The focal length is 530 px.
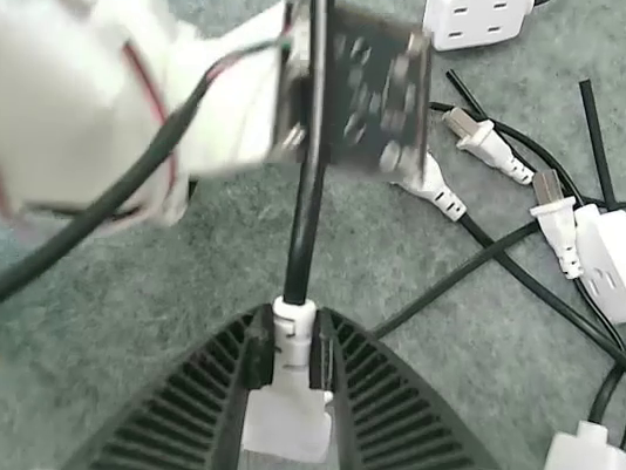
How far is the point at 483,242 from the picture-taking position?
0.25m

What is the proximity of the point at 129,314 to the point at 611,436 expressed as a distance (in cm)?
22.3

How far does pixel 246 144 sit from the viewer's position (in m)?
0.14

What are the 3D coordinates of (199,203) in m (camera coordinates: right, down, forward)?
(-0.050, -0.014, 0.234)

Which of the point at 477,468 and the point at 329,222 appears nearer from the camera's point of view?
the point at 477,468

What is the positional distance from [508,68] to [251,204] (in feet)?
0.49

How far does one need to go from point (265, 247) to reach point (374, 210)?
0.05m

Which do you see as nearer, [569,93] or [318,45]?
[318,45]

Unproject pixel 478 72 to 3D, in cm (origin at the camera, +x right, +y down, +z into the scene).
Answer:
(8.3, -8.2, 26.8)

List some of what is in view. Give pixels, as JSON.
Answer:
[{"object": "white two-prong plug", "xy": [285, 407]}]

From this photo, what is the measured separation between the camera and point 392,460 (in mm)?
85

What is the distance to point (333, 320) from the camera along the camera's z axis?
0.13m

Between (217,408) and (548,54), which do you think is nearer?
(217,408)

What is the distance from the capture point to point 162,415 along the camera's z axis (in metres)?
0.09

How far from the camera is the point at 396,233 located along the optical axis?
0.25 meters

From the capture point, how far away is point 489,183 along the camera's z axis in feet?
0.84

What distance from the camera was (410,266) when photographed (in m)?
0.24

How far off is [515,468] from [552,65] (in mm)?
197
